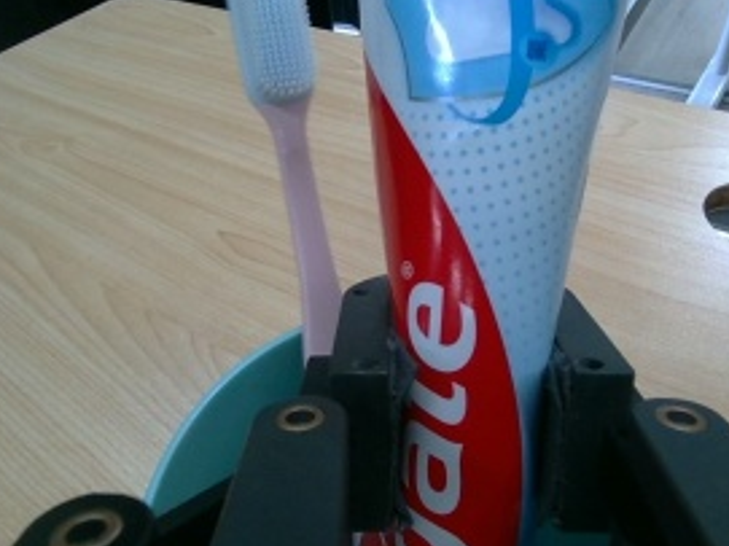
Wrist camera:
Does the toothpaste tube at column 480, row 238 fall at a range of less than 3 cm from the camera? no
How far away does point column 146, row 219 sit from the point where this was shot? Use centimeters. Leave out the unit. 32
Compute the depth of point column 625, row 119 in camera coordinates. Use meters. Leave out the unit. 0.32
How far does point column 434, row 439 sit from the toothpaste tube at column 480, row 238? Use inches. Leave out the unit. 1
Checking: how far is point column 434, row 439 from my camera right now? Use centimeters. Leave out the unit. 8
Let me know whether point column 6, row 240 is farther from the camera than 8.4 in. yes
